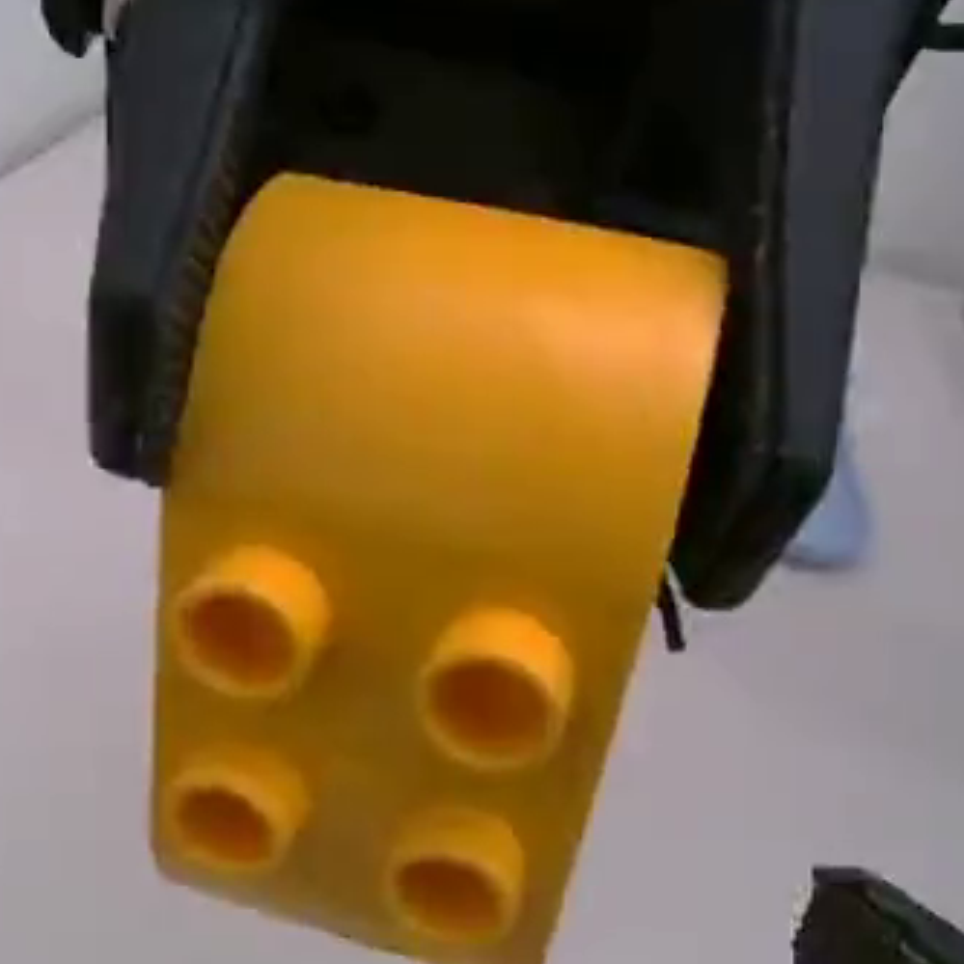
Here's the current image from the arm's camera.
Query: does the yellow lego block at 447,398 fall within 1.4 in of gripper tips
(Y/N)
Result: N
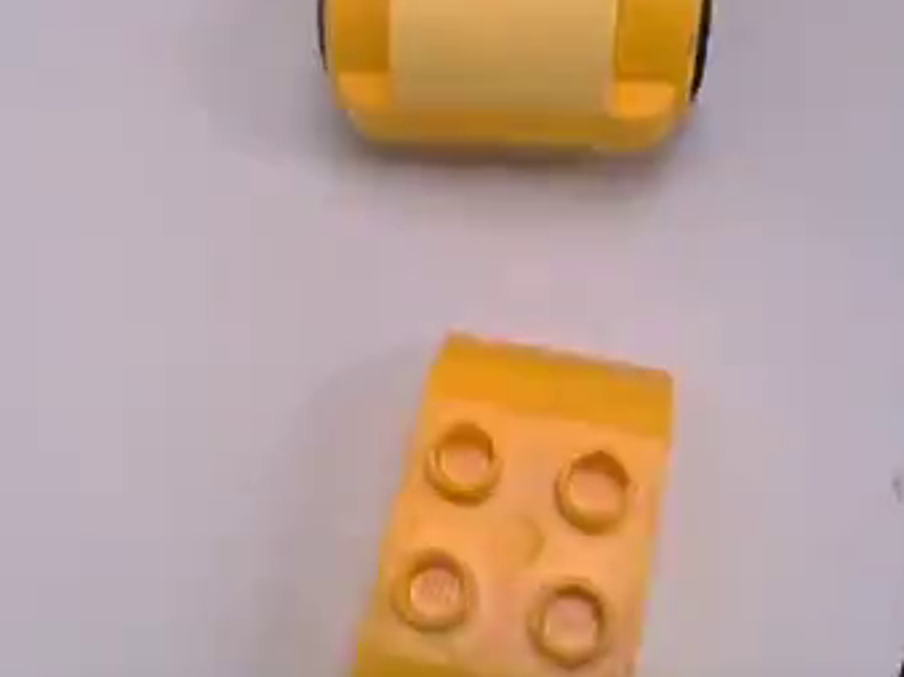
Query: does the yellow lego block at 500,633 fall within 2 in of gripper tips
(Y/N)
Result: Y
